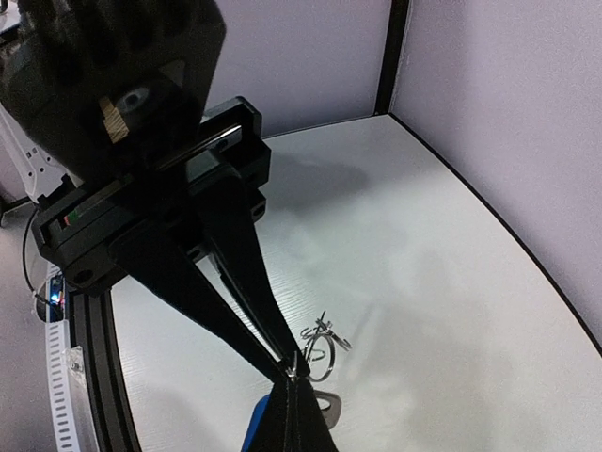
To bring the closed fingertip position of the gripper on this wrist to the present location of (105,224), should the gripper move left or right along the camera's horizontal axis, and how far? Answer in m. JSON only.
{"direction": "left", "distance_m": 0.062}

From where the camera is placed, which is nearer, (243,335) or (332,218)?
(243,335)

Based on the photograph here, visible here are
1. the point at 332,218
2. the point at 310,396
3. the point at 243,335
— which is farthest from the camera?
the point at 332,218

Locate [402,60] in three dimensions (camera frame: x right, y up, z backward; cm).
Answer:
(28.3, 42.9, -72.6)

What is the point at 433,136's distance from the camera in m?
0.715

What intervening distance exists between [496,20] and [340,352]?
24.99 inches

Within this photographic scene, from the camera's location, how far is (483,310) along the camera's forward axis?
430 millimetres

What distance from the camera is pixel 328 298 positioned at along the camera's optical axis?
17.69 inches

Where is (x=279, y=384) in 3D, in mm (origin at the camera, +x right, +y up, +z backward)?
(-4, -45, -86)

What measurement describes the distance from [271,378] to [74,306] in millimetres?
463

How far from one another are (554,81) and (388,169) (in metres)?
0.375

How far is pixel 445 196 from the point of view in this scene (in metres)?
0.593

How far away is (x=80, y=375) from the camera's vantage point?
1.149 feet

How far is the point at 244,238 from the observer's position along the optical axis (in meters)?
0.107

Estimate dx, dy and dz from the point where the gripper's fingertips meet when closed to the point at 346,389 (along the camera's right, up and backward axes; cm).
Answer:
(6.7, -15.0, -27.0)

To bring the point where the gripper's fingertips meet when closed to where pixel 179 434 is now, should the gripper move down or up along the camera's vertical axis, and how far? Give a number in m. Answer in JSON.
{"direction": "down", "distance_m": 0.199}

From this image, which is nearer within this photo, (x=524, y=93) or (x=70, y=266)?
(x=70, y=266)

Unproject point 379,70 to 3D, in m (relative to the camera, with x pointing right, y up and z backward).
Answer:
(0.235, 0.423, -0.780)

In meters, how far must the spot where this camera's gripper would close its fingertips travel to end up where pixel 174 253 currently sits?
0.058

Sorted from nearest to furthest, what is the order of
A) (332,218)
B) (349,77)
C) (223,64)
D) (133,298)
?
(133,298) → (332,218) → (223,64) → (349,77)

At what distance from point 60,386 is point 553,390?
72.2 centimetres

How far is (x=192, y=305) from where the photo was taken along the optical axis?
99 millimetres

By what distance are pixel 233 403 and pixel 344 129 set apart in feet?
2.024

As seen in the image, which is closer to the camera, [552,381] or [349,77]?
[552,381]

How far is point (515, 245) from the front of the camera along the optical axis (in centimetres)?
51.3

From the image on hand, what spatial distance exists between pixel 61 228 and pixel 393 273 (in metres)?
0.455

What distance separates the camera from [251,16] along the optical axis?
551 millimetres
